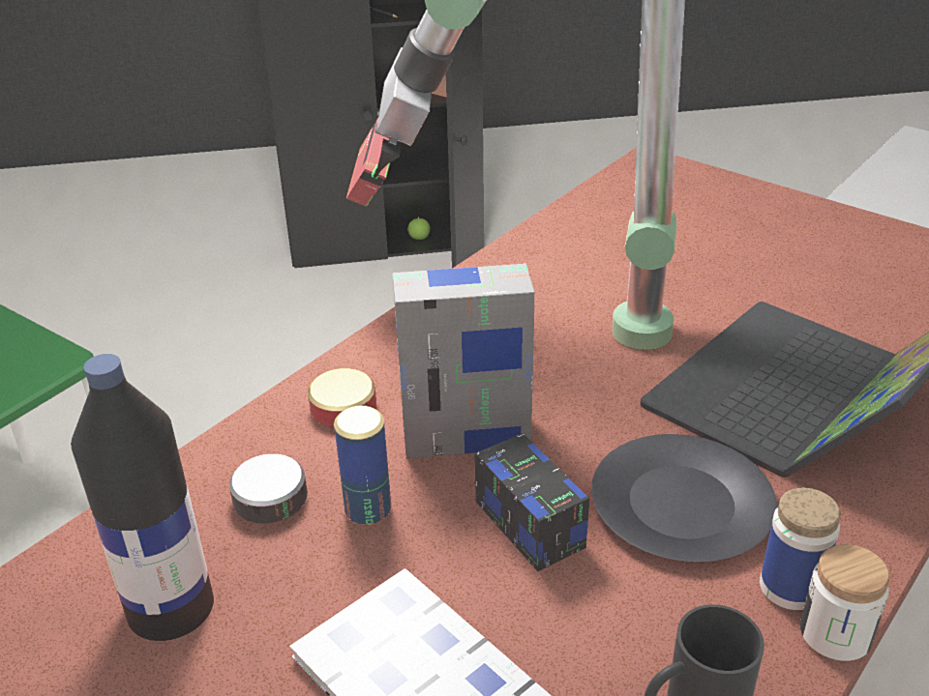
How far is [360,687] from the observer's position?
952 millimetres

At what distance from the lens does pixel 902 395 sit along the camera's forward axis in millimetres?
1043

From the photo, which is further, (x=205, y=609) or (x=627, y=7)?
(x=627, y=7)

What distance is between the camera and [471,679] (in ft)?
3.141

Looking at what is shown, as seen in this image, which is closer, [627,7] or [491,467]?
[491,467]

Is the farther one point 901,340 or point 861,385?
point 901,340

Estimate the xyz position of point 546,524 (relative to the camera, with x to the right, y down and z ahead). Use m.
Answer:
(0.083, 0.180, 1.048)

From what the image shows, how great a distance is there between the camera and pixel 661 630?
1.019m

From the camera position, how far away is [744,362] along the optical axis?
1354 mm

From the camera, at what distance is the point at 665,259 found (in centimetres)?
131.7

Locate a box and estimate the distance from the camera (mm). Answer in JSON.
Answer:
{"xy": [464, 357], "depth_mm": 1152}

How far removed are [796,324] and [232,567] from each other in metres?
0.825

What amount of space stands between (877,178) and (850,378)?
178.8 cm

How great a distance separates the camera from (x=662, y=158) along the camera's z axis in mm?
1251

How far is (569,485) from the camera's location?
1.081 meters

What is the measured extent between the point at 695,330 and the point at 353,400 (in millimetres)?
499

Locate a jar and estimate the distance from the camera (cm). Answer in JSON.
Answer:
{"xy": [797, 544], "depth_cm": 97.9}

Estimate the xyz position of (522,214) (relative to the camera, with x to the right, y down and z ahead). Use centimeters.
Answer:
(19.2, -44.7, 342.3)

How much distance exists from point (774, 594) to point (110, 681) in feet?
2.150
